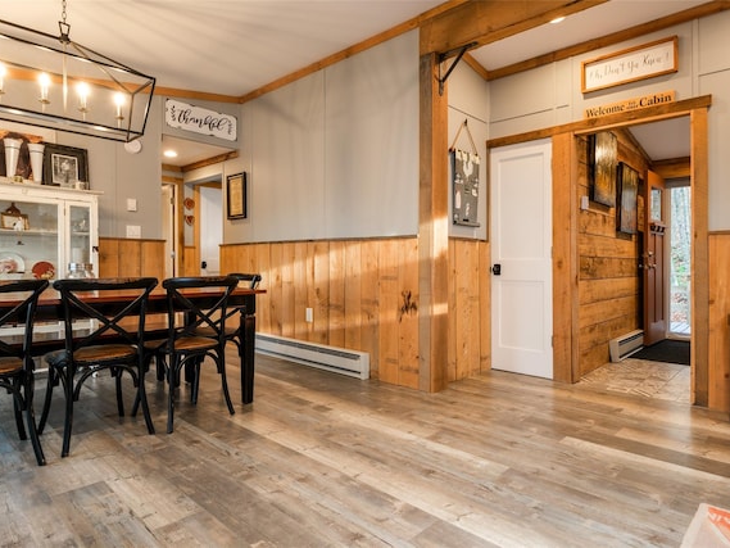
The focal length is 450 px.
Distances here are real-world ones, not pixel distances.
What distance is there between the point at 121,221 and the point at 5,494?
9.99 ft

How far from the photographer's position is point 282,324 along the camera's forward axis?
4652mm

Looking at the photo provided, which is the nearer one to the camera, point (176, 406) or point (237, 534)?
point (237, 534)

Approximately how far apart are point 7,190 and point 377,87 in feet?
9.88

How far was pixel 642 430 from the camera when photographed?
2633 millimetres

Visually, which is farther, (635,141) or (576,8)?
(635,141)

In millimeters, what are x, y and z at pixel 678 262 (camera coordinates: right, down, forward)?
(4604, -169, 6726)

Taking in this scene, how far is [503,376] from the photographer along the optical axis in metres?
3.90

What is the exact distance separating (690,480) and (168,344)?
8.82ft

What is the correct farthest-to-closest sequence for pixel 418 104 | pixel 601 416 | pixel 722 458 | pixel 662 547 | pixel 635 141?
pixel 635 141 → pixel 418 104 → pixel 601 416 → pixel 722 458 → pixel 662 547

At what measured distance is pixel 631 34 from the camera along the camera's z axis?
3.33 m

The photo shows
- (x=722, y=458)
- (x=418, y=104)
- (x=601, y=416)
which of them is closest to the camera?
(x=722, y=458)

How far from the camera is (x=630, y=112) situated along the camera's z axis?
334 cm

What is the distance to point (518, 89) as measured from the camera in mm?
3947

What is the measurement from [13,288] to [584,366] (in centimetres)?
406

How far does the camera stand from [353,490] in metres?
1.91

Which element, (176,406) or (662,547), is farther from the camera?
(176,406)

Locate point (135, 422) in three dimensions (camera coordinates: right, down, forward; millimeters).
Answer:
(-1370, 888, 2693)

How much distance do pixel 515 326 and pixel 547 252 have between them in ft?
2.34

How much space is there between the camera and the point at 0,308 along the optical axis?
2.15 metres

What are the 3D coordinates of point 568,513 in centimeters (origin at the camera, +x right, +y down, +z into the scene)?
(78, 92, 175)

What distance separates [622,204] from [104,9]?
499cm

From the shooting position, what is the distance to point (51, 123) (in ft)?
13.2
